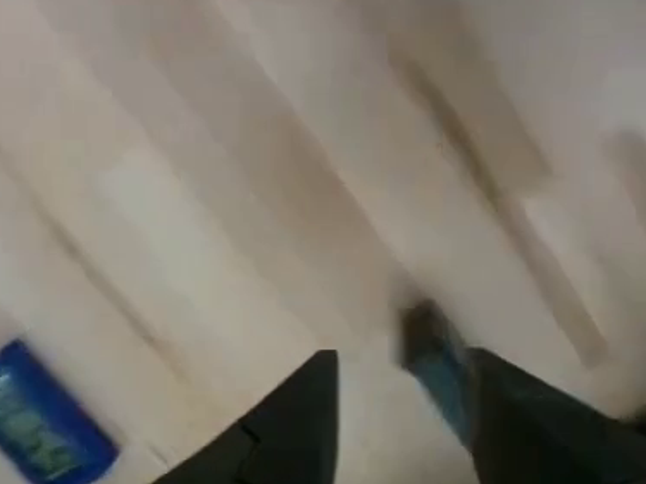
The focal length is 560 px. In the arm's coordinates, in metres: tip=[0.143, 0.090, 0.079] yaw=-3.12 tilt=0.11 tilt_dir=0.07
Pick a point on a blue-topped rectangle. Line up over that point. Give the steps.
Blue-topped rectangle: pixel (26, 415)
Going straight down, the gripper lands at: (416, 245)
Gap right in the picture: about -0.149 m
Gap up in the picture: about -0.071 m
Picture right, in the arm's axes = (cos(yaw), sin(yaw)) = (cos(-3.12), sin(-3.12)) = (-1.000, -0.022)
Picture up, in the arm's axes = (-sin(yaw), cos(yaw)) = (0.022, -1.000)
Move = gap right * picture right + gap up * picture up = -0.149 * (-1.000, -0.022) + (-0.071) * (0.022, -1.000) = (0.147, 0.074) m
New position = tip + move = (0.143, 0.090) + (0.147, 0.074) = (0.290, 0.164) m
Distance to move = sqrt(0.147^2 + 0.074^2) = 0.165 m
Lined up to begin with (within 0.02 m)? 0.165 >= 0.02, so no
